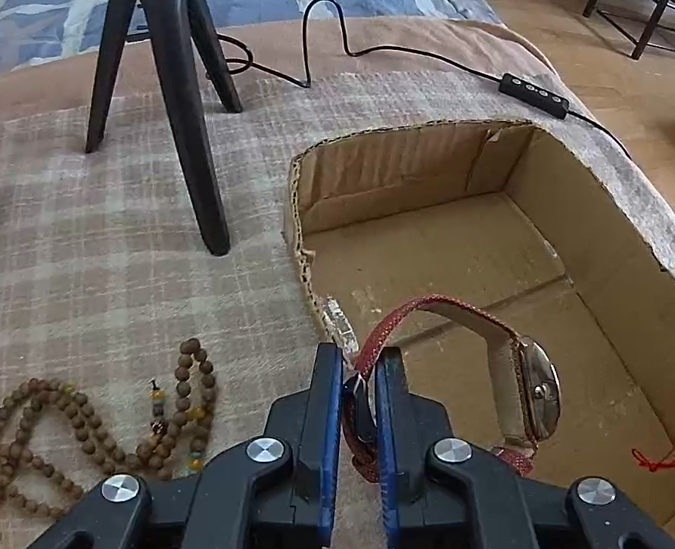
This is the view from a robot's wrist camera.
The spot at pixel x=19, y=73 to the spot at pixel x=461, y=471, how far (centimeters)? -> 47.2cm
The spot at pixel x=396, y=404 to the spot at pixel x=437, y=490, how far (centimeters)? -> 2.4cm
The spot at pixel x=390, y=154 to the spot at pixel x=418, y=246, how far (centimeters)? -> 5.6cm
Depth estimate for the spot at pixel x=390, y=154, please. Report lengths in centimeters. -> 24.6cm
